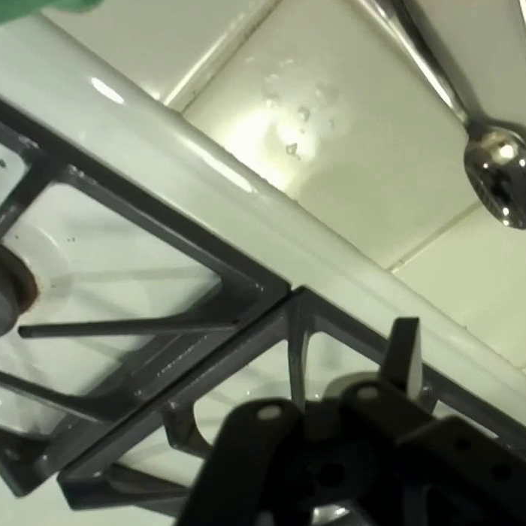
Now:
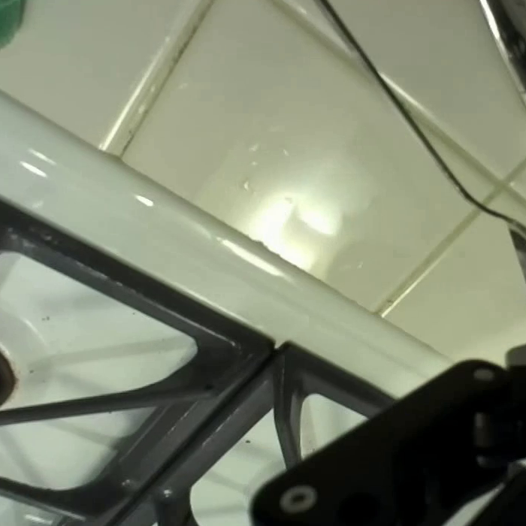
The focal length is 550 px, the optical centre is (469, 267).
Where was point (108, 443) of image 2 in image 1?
[115, 355]
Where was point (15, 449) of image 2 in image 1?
[24, 352]
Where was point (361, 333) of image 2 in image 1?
[370, 284]
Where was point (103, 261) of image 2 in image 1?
[148, 201]
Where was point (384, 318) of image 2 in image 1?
[393, 274]
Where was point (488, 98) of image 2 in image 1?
[516, 103]
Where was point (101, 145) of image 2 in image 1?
[164, 100]
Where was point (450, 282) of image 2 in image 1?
[456, 250]
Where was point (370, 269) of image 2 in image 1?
[388, 233]
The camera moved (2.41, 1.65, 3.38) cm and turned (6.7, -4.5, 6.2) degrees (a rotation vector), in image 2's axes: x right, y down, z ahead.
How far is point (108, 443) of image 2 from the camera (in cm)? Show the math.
Match in image 1: (115, 355)
Lens distortion: small
Without the rotation = (115, 355) rotated by (-6.7, 4.5, -6.2) degrees = (179, 452)
Disparity in x = 179 - 108 = 71 px
Pixels from centre = 179 - 469 = -290 px
Depth = (focal length × move right - pixels from centre × move ahead) / disparity = (550 × 2.41 - (-290) × 3.38) / 71 = (1325.5 - (-980.2)) / 71 = 2305.7 / 71 = 32.5 cm
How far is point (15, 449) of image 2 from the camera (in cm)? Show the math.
Match in image 1: (24, 352)
Lens distortion: small
Without the rotation = (24, 352) rotated by (-6.7, 4.5, -6.2) degrees = (94, 457)
Disparity in x = 94 - 15 = 79 px
Pixels from centre = 94 - 469 = -375 px
Depth = (focal length × move right - pixels from centre × move ahead) / disparity = (550 × 2.41 - (-375) × 3.38) / 79 = (1325.5 - (-1267.5)) / 79 = 2593 / 79 = 32.8 cm
